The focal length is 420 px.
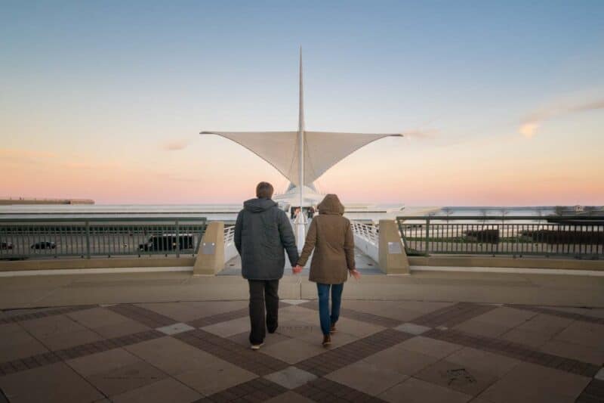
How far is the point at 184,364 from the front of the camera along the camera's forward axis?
4598 millimetres

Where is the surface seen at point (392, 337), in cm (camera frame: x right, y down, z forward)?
(118, 178, 552)

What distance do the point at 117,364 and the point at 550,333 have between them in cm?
549

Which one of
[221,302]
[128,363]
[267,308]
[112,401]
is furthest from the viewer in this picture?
[221,302]

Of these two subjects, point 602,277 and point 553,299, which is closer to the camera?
point 553,299

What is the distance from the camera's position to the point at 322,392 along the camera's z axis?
155 inches

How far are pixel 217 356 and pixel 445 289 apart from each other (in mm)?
5217

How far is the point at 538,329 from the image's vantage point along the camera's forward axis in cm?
590

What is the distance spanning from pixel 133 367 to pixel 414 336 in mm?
3449

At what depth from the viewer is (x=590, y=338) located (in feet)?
18.1

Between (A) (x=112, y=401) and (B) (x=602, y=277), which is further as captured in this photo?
(B) (x=602, y=277)

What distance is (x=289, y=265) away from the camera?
11695 millimetres

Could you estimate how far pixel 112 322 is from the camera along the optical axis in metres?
6.21

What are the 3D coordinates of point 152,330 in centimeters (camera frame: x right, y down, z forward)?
(-206, 178, 580)

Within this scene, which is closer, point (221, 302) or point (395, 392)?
point (395, 392)

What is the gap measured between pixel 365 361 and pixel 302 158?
59.2 ft

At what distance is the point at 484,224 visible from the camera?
1095cm

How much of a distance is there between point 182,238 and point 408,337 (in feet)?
24.7

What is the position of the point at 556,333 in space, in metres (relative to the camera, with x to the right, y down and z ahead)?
(3.47, 1.79, 5.73)

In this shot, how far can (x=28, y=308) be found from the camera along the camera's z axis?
23.2 feet

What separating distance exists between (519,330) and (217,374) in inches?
164

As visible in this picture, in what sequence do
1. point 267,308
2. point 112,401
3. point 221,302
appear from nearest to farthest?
point 112,401 < point 267,308 < point 221,302

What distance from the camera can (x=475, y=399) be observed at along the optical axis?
3.82 metres
